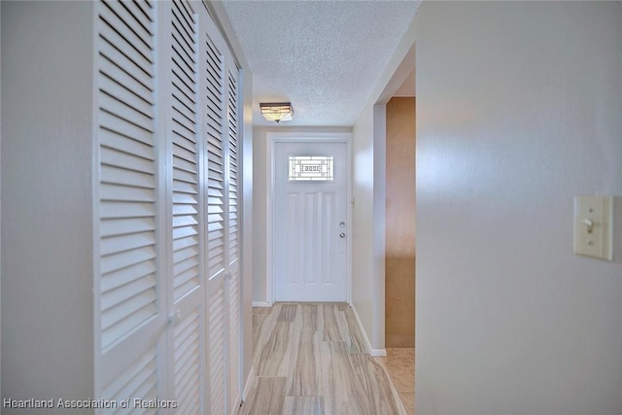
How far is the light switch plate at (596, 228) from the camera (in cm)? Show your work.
Endpoints: (594, 195), (594, 257)
Physical size ≈ 11.3 cm
Size in the image = 257 - 195 = 62 px
Focal length ≈ 330 px
Distance from the camera = focal length × physical size / size in the image = 330 × 11.3 / 62 = 60.1 cm
